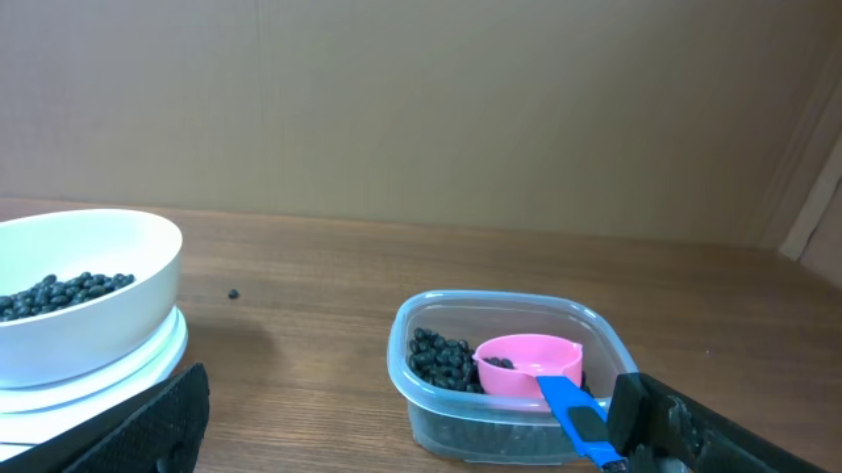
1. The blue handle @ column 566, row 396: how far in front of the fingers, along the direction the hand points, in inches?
4.2 inches
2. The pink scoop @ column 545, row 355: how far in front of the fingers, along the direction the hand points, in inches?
7.4 inches
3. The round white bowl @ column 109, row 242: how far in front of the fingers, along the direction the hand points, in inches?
10.2 inches
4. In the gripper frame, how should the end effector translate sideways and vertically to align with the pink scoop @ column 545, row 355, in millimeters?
right 98 millimeters, down 148 millimeters
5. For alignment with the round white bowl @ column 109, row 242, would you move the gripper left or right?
left
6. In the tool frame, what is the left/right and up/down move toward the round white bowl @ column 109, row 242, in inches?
left 10.6 inches, down 3.4 inches
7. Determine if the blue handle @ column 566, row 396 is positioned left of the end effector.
nope
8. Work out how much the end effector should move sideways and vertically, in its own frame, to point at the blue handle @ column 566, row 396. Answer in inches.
right 3.2 inches, down 4.2 inches
